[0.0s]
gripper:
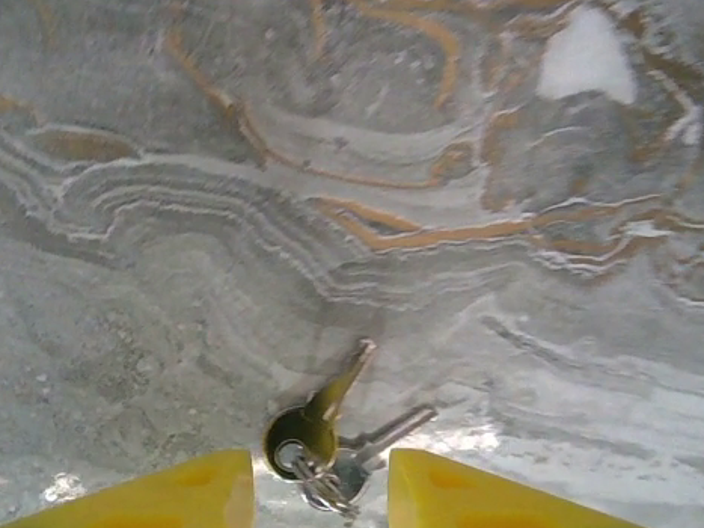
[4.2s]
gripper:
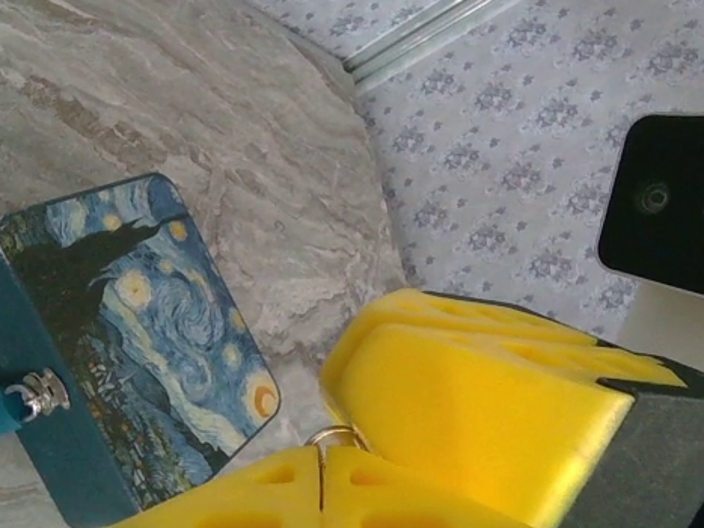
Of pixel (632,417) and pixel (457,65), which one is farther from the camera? pixel (457,65)
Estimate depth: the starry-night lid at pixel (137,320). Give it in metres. 0.32 meters
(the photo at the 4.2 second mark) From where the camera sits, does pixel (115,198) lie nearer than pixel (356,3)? yes
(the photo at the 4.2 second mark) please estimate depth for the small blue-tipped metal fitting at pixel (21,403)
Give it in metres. 0.29 meters
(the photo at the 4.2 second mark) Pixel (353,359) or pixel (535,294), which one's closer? pixel (353,359)
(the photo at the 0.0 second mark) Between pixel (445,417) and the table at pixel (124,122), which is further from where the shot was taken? pixel (445,417)
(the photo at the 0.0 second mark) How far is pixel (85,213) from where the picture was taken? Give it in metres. 0.10 meters
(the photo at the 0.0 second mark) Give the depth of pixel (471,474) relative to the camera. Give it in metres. 0.08 meters
